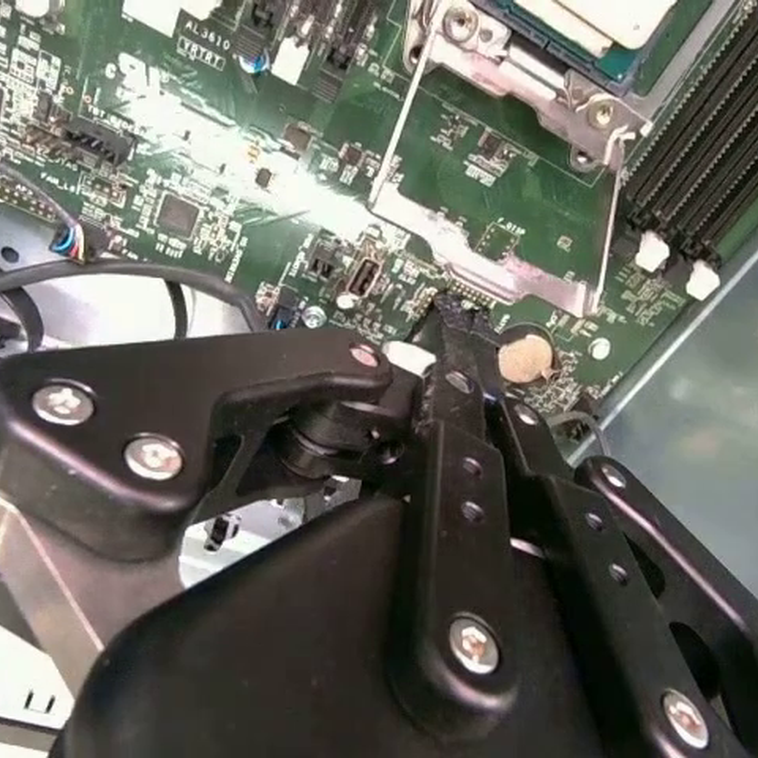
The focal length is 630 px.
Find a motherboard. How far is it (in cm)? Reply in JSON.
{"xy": [561, 165], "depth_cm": 18.6}
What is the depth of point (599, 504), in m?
0.100
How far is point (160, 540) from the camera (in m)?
0.068
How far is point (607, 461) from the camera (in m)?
0.124
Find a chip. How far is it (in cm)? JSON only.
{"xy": [179, 213], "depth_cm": 19.1}
